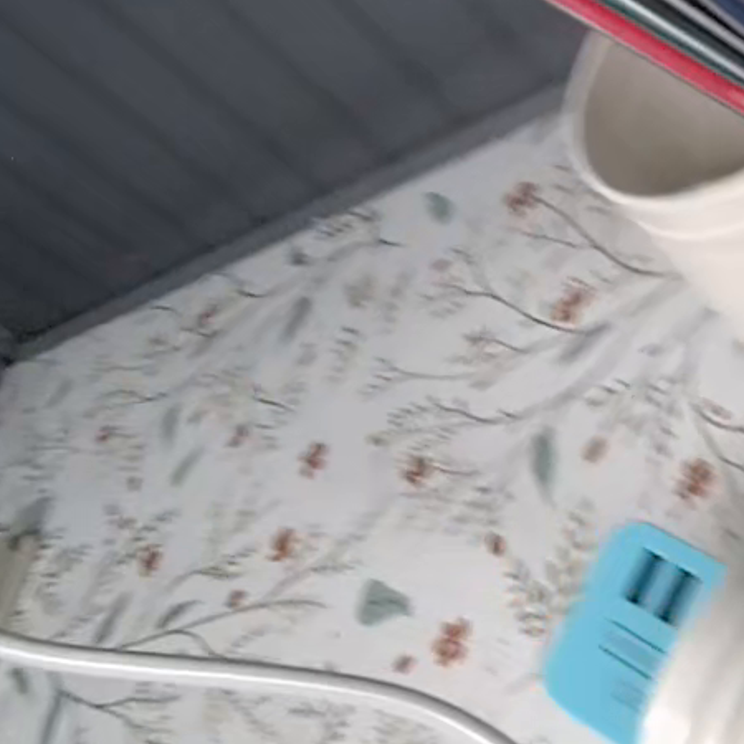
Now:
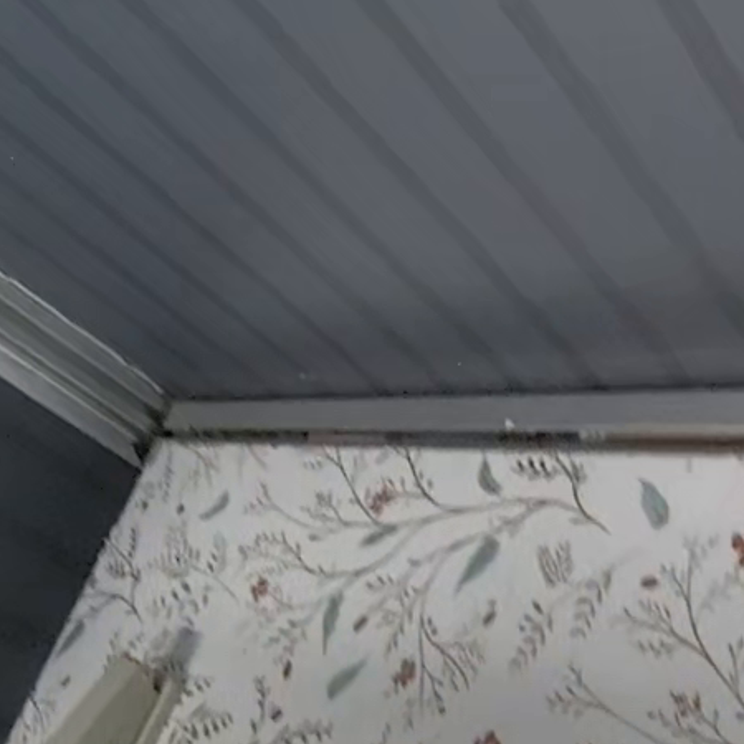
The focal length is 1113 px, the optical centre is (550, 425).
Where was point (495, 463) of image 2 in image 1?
[301, 242]
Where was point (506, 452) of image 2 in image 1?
[310, 229]
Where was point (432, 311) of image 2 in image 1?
[218, 111]
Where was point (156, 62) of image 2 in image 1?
out of view
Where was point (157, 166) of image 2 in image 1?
out of view
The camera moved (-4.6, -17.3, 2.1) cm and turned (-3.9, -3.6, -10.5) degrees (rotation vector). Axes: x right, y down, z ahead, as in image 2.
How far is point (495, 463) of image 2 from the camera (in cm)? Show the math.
Match in image 1: (301, 242)
Lens distortion: small, but non-square pixels can throw off triangulation
Depth ≈ 58.5 cm
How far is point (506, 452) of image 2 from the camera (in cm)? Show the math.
Match in image 1: (310, 229)
Lens distortion: small, but non-square pixels can throw off triangulation
Depth ≈ 58.4 cm
